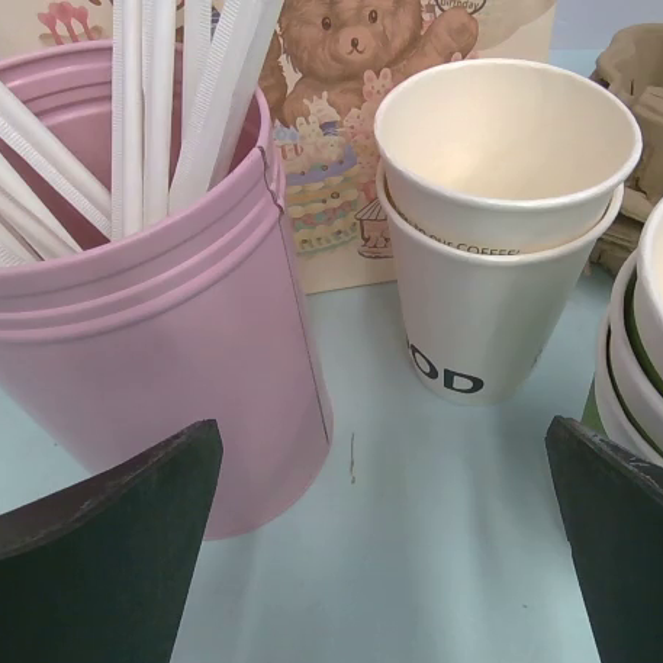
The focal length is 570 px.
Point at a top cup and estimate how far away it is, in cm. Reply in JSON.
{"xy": [507, 153], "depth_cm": 23.7}
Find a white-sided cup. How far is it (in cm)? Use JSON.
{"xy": [480, 312], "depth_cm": 20.5}
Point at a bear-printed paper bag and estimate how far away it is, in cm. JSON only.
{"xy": [338, 54], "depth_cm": 22.4}
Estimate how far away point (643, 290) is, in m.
0.125
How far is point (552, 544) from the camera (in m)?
0.231
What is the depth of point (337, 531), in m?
0.237
